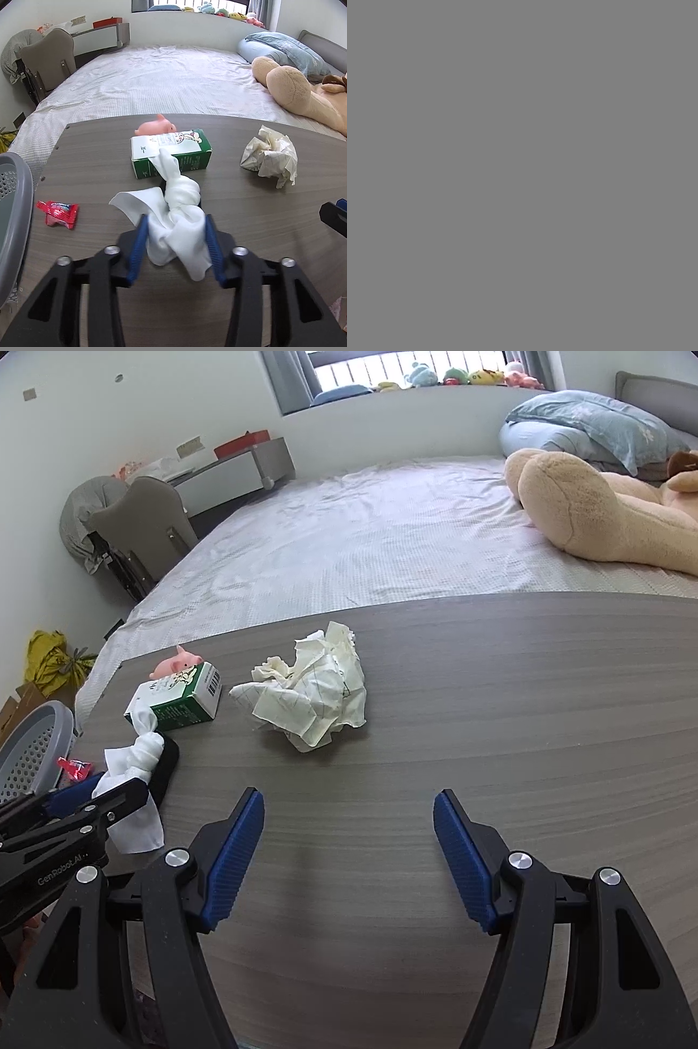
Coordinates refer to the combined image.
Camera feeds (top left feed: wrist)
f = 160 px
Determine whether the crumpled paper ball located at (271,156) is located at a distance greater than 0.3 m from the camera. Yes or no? No.
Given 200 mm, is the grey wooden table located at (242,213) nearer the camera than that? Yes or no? Yes.
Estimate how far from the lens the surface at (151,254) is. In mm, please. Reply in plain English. Seen from the camera, the surface at (151,254) lies at a depth of 108 mm.
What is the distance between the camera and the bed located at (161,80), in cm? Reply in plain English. The range from the camera to the bed located at (161,80) is 56.1 cm.
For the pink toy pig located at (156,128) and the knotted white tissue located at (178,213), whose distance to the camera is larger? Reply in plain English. Of the pink toy pig located at (156,128) and the knotted white tissue located at (178,213), the more remote from the camera is the pink toy pig.
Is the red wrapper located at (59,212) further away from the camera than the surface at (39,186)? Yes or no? No.
